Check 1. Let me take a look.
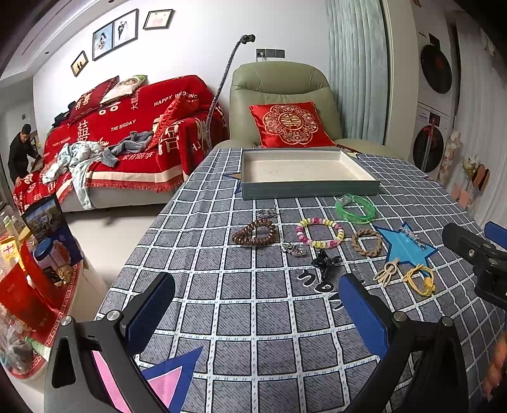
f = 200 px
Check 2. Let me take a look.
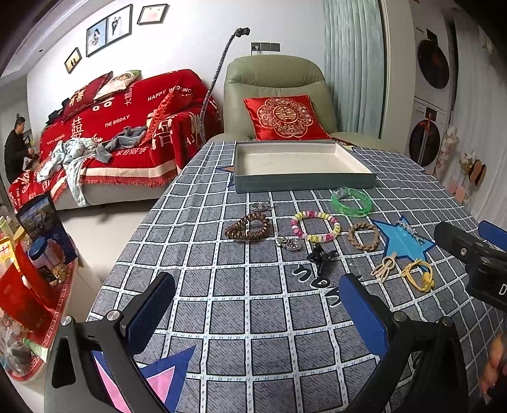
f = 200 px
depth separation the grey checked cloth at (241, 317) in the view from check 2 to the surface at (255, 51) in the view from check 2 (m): 1.096
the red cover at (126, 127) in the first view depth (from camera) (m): 1.346
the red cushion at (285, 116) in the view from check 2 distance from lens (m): 0.962
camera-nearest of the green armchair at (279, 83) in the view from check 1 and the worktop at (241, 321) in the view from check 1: worktop
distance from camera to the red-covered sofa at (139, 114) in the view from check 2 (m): 1.278
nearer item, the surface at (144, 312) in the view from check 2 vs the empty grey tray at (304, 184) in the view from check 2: surface at (144, 312) in the view from check 2
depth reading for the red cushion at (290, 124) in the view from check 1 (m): 0.982
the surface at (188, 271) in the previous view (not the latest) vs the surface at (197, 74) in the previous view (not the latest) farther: surface at (197, 74) in the previous view (not the latest)
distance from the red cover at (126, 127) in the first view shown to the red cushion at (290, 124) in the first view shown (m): 1.426
